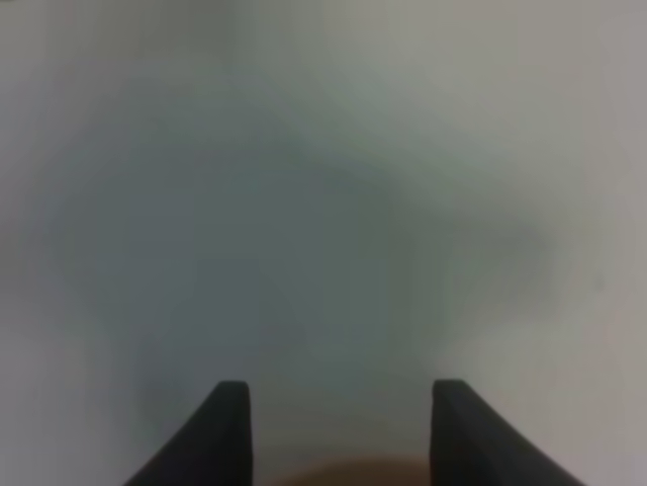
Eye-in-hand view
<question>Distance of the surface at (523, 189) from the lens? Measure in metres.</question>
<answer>0.168 metres</answer>
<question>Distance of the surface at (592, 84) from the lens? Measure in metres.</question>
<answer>0.169 metres</answer>
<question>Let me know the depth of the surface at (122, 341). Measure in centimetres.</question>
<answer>16.6 centimetres</answer>
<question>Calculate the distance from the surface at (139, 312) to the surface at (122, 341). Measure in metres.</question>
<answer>0.009 metres</answer>
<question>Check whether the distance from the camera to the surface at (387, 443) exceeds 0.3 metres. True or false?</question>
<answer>false</answer>
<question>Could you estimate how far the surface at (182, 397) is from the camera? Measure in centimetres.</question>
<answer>16.6 centimetres</answer>
